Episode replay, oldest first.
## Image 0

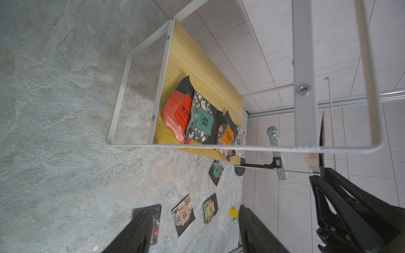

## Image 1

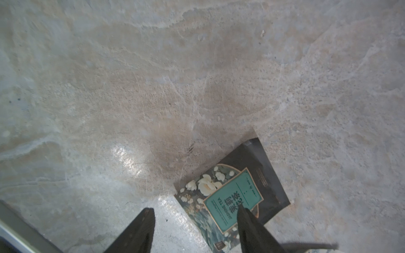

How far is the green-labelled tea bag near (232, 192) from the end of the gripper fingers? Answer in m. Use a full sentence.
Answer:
From the fingertips, the distance to the green-labelled tea bag near (232, 192) comes to 0.049 m.
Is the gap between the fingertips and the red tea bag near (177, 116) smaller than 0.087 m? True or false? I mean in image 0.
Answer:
false
